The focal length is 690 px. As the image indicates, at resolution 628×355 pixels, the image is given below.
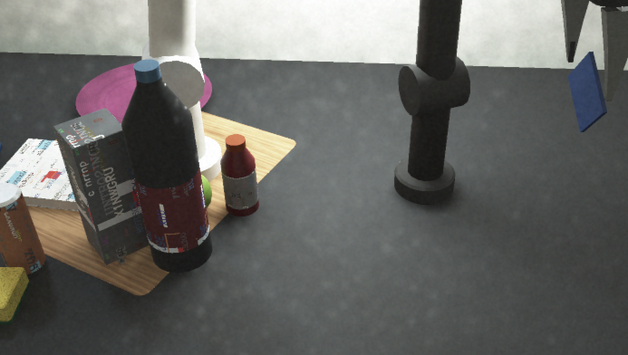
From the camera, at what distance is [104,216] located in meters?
0.962

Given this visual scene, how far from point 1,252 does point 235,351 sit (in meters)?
0.365

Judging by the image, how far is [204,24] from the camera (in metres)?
1.522

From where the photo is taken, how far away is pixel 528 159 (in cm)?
118.8

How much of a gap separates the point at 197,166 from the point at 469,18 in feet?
2.606

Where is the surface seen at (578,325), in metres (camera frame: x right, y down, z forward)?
(0.351, 0.196, 0.899)

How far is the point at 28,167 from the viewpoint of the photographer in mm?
1164

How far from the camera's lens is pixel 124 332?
0.910 m

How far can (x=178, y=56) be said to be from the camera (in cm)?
102.1

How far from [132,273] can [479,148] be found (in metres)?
0.627

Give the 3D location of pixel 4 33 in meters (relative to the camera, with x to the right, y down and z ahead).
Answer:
(-0.696, -0.326, 1.580)

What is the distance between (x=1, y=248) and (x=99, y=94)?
482 millimetres

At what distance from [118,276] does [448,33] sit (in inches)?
22.64

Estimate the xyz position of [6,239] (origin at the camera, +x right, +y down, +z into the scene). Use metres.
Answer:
(-0.416, 0.084, 0.947)

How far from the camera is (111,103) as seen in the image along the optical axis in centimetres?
135.0

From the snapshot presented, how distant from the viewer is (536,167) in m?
1.169

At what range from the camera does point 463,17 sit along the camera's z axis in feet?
4.781

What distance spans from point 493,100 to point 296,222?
1.686 ft
